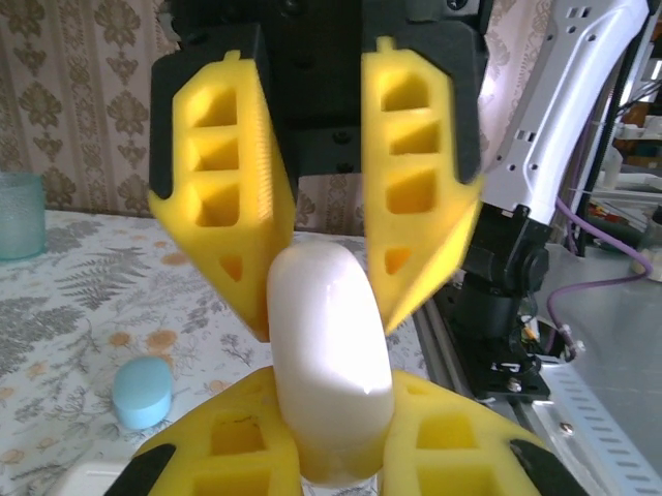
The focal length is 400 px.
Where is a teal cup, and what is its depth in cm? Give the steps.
Location: (22, 190)
Endpoints: (22, 173), (22, 257)
Size in the image = 257 - 173 = 84 px
Real size ~ 10.9 cm
Distance = focal length * real size / size in the image = 400 * 10.9 / 84 = 51.9 cm
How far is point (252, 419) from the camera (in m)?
0.070
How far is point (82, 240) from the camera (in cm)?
57.3
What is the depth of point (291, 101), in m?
0.130
